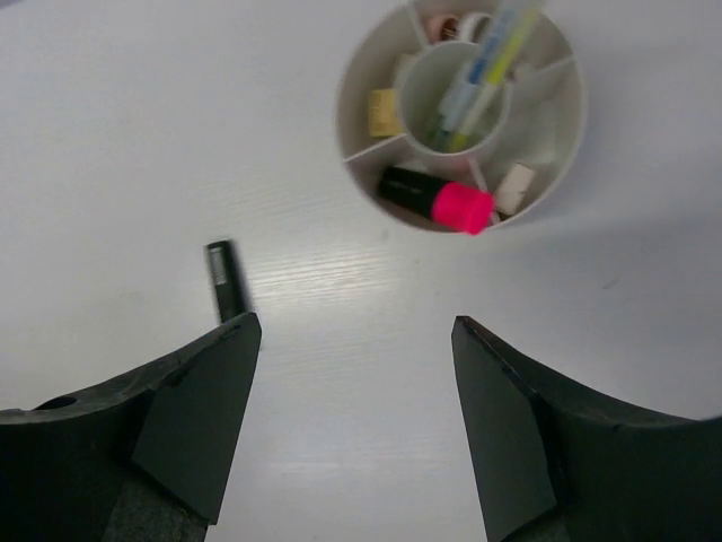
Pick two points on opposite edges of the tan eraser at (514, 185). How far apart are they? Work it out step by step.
True size ≈ 3.2 cm
Edge pixels: (501, 212), (524, 166)
Size in the image = √((524 - 501)² + (212 - 166)²) = 51 px
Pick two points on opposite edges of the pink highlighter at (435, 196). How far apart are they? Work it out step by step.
True size ≈ 2.6 cm
Edge pixels: (428, 218), (442, 180)
Size in the image = √((442 - 428)² + (218 - 180)²) = 40 px
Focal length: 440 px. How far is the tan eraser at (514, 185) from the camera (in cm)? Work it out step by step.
Distance from the camera = focal length × true size / size in the image = 440 × 3.2 / 51 = 27.6 cm
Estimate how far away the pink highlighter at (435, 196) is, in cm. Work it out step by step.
Distance from the camera = focal length × true size / size in the image = 440 × 2.6 / 40 = 28.6 cm
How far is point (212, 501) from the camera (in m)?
0.108
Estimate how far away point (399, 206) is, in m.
0.300
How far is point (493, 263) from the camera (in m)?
0.357
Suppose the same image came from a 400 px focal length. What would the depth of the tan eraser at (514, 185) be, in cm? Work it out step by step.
Distance from the camera = focal length × true size / size in the image = 400 × 3.2 / 51 = 25.1 cm
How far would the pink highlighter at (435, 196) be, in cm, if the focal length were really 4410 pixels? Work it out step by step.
Distance from the camera = focal length × true size / size in the image = 4410 × 2.6 / 40 = 286.6 cm
